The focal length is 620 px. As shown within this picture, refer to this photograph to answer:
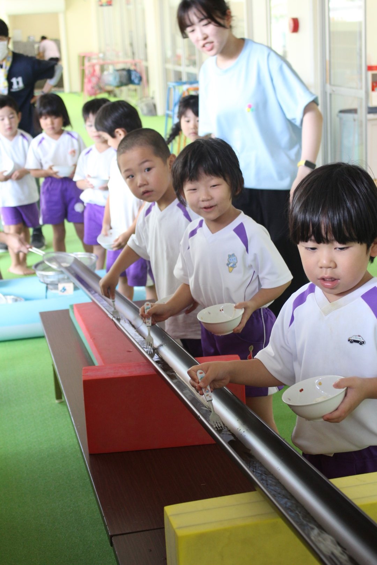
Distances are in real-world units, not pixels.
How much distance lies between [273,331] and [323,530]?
2.04 ft

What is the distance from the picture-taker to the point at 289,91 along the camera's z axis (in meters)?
2.52

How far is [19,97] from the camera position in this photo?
516cm

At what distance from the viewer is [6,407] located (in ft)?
8.90

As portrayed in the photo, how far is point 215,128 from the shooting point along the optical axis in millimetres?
2729

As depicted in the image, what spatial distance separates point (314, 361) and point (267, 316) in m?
0.69

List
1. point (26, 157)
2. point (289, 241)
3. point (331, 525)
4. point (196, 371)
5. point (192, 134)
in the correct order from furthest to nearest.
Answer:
point (26, 157) → point (192, 134) → point (289, 241) → point (196, 371) → point (331, 525)

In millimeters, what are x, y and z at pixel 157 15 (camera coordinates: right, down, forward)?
(-612, -5231, 12141)

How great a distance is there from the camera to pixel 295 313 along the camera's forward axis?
4.28ft

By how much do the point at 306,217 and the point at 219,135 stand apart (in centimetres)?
164

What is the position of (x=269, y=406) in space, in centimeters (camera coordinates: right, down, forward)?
(25, 38, 190)

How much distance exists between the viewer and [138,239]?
2.41 meters

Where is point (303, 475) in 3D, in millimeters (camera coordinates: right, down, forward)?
(162, 272, 872)

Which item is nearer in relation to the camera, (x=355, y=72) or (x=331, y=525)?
(x=331, y=525)

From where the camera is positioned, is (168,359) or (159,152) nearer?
(168,359)

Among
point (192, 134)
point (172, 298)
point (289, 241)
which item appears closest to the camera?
point (172, 298)

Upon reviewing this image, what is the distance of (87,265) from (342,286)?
2527 millimetres

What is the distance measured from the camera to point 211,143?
182cm

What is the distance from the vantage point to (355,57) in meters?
5.14

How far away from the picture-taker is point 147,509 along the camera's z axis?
3.92ft

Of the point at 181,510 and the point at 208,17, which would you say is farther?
the point at 208,17

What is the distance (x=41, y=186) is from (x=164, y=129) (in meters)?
5.47

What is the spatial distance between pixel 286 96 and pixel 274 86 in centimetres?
7
